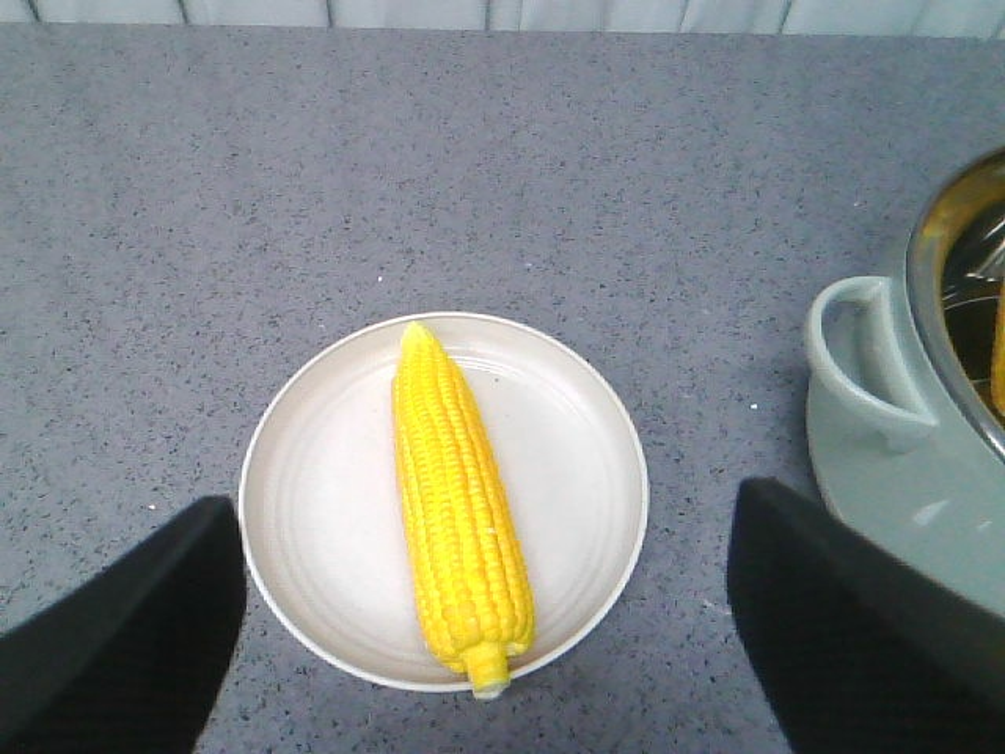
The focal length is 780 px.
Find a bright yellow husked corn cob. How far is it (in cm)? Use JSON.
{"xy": [468, 574], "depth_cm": 32.6}
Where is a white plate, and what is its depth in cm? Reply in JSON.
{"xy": [319, 506], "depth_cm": 39.2}
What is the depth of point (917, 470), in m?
0.31
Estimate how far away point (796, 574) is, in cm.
10.0
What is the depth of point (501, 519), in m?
0.35
